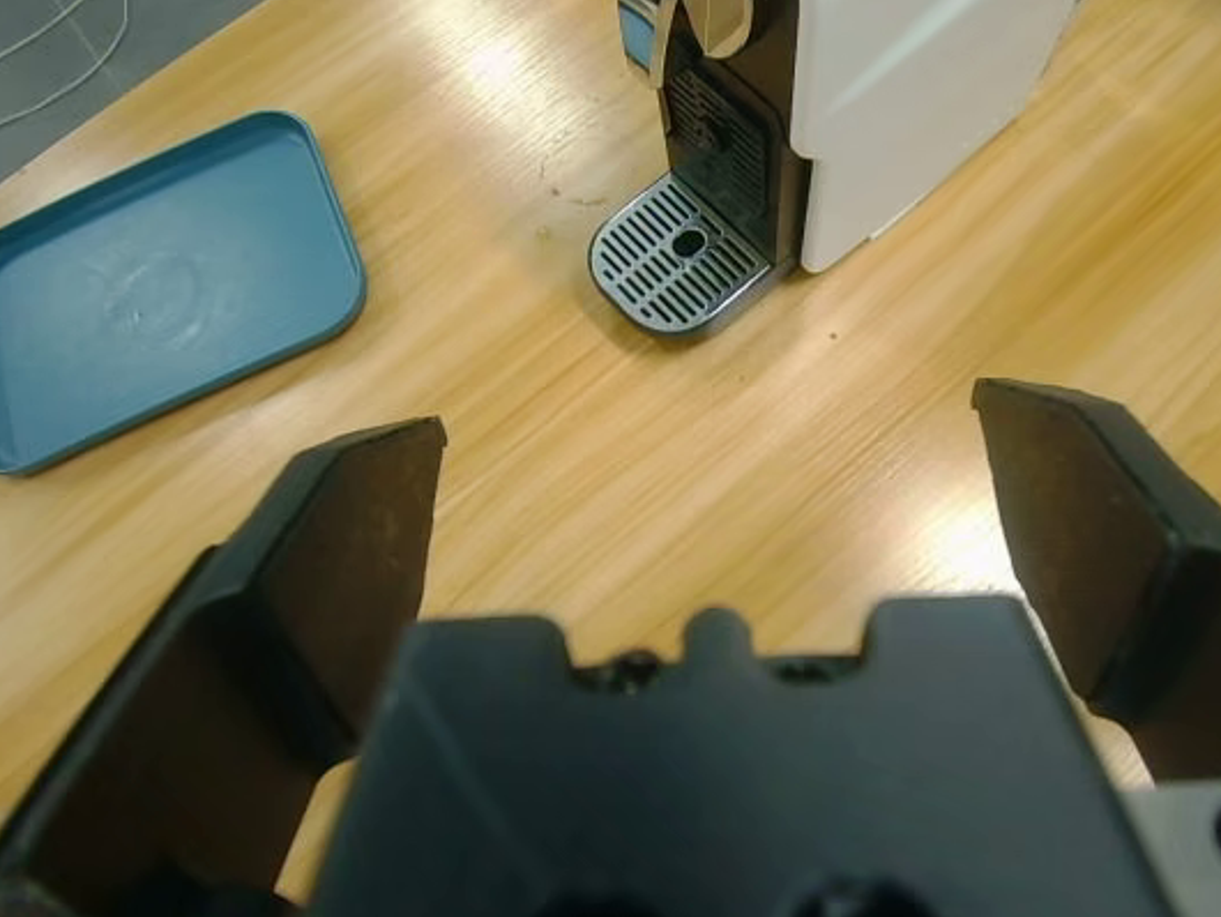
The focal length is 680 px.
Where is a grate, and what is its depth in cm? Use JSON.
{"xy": [671, 263], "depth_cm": 36.5}
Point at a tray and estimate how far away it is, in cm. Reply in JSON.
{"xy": [203, 263], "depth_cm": 40.4}
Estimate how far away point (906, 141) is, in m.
0.327
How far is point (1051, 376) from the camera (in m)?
0.360
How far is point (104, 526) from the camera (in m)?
0.362
